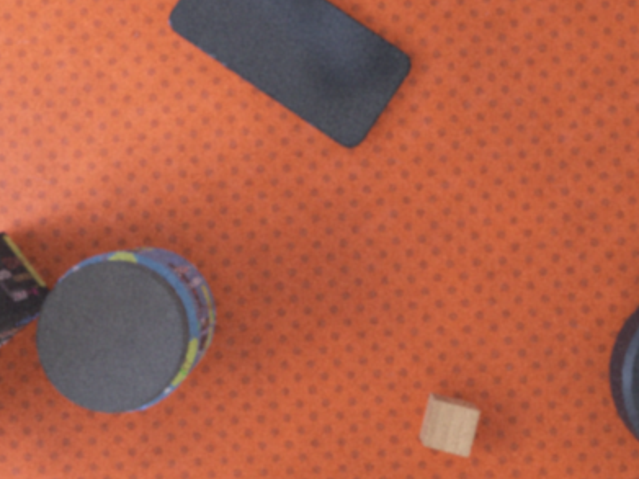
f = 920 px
What's the distance from my viewpoint to the block located at (x=450, y=424)?
[a] 0.576 m
[b] 0.901 m
a
What's the distance from my viewpoint to the phone located at (x=290, y=43)?
[a] 0.383 m
[b] 0.250 m
[c] 0.897 m
[d] 0.586 m
d
What's the distance from my viewpoint to the spot at (x=185, y=8)?
[a] 2.699 m
[b] 5.791 m
[c] 1.257 m
[d] 0.586 m
d
What's the distance from my viewpoint to the jar located at (x=125, y=329)?
[a] 2.361 m
[b] 0.494 m
[c] 1.080 m
b
What's the distance from my viewpoint to the spot at (x=342, y=278)?
[a] 0.369 m
[b] 0.969 m
[c] 0.598 m
c
What's the distance from my viewpoint to the spot at (x=344, y=48)?
[a] 0.586 m
[b] 0.150 m
[c] 0.297 m
a
How much distance separates the camera from the spot at (x=458, y=98)?
[a] 0.594 m
[b] 0.835 m
a
